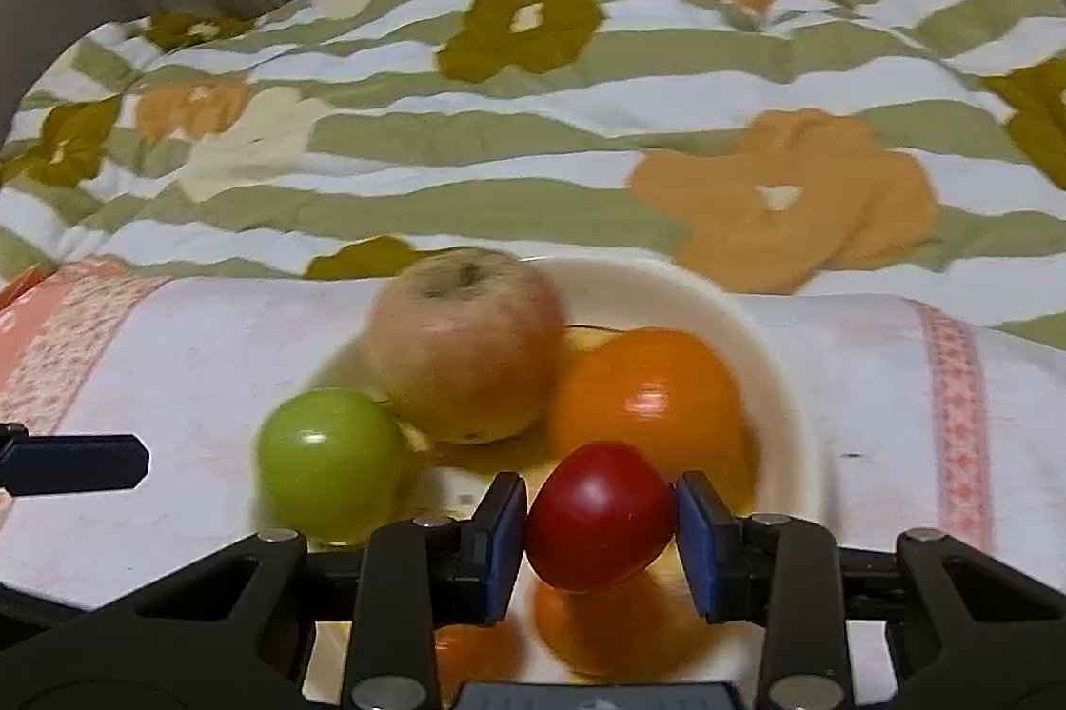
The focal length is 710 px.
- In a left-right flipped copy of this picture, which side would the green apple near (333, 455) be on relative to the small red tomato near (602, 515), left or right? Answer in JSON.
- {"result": "right"}
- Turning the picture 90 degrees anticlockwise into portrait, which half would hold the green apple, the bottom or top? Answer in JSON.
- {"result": "bottom"}
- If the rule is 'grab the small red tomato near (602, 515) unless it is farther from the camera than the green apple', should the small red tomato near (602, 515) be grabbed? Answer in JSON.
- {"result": "yes"}
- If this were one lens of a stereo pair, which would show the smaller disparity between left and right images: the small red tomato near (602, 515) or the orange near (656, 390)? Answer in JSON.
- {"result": "the orange"}
